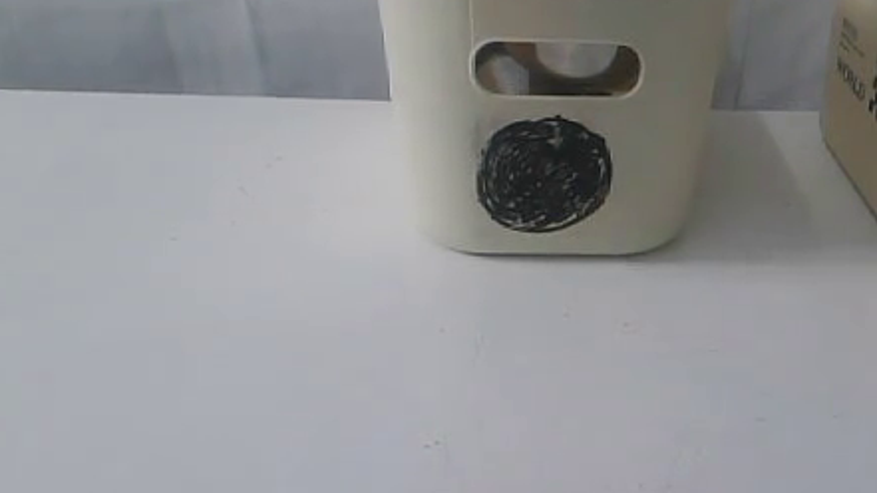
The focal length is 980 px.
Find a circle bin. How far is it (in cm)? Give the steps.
Position in the image: (520, 169)
Opposite edges: (390, 80), (714, 80)
Span in the image = 714 − 390 = 324 px
True span ≈ 15.5 cm
Depth = focal length × true span / span in the image = 980 × 15.5 / 324 = 46.9 cm
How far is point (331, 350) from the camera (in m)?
0.444
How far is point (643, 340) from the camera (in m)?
0.458
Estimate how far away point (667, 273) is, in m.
0.510
